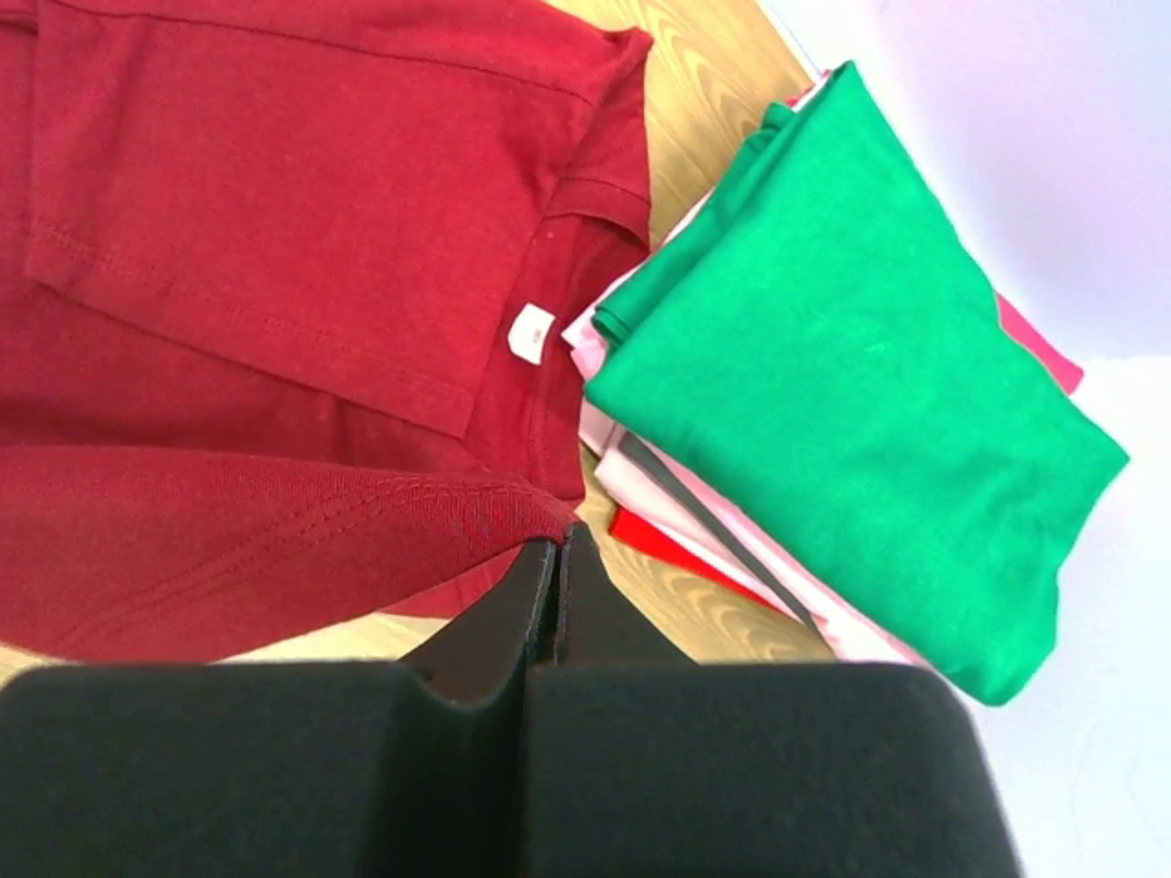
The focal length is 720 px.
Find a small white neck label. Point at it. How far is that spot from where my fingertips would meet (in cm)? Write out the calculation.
Where the fingertips would meet: pixel (561, 538), depth ≈ 14.9 cm
Small white neck label: pixel (531, 328), depth ≈ 35.1 cm
Forward = object depth - fingertip depth = 35.1 - 14.9 = 20.2 cm
Right of the fingertips ≈ -2.3 cm
Down from the fingertips ≈ -7.5 cm
Total distance = √(forward² + right² + down²) = √(20.2² + (-2.3)² + (-7.5)²) = 21.7 cm
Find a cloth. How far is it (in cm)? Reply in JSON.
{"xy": [934, 498], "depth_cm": 33.0}
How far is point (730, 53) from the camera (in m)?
0.406
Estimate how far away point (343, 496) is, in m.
0.158
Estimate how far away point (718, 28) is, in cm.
40.1
